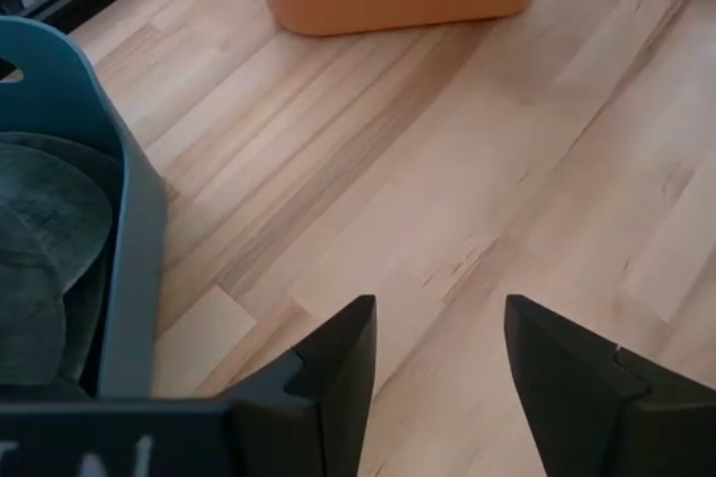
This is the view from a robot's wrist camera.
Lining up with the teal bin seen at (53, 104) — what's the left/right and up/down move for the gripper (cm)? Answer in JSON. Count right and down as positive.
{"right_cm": -22.6, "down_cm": -4.7}
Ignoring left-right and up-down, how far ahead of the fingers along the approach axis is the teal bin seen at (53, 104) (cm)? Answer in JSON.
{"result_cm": 17.7}
